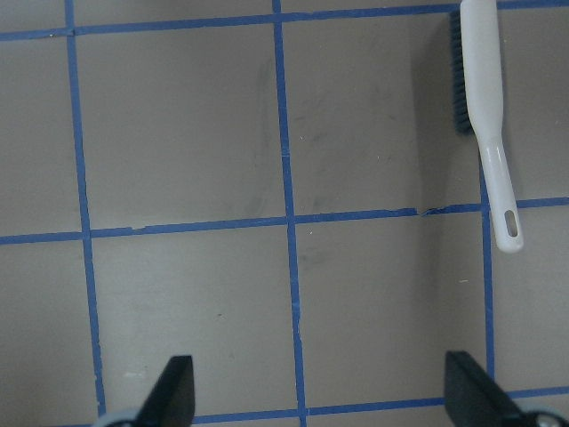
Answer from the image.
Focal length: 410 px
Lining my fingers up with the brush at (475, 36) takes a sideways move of 7.4in right.
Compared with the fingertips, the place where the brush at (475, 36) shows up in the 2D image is higher.
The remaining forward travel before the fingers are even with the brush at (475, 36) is 11.7in.
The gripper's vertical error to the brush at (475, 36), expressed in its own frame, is 8.7in up.
